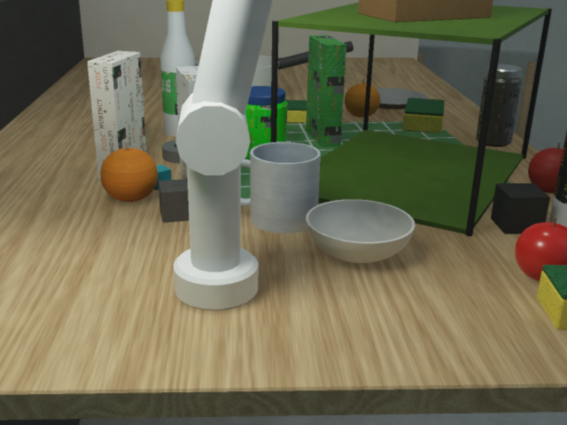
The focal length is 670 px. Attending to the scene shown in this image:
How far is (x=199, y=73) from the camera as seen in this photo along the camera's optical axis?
588 mm

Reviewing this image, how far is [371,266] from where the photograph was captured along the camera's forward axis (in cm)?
74.4

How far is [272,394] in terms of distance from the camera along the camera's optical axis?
0.546m

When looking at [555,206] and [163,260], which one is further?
[555,206]

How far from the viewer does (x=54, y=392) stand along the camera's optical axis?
0.533 meters

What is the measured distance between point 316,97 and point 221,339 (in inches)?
24.97

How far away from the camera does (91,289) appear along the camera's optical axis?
684 millimetres

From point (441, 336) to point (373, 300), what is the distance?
0.083 metres

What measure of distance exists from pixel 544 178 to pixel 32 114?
3.113 feet

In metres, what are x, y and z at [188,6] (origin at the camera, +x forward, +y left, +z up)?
(1.841, 0.265, 0.573)

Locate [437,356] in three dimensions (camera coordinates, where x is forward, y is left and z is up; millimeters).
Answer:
(592, -135, -127)

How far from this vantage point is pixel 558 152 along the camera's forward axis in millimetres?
937

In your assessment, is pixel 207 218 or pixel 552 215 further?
pixel 552 215

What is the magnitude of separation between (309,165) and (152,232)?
20.9 cm

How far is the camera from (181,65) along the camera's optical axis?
113.6 centimetres

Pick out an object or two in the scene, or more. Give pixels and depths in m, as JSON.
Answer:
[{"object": "box", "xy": [117, 103], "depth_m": 0.925}, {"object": "cube", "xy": [518, 206], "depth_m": 0.818}, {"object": "block", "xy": [174, 200], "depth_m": 0.832}]

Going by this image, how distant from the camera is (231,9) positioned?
1.822 ft

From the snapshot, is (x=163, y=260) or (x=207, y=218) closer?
(x=207, y=218)
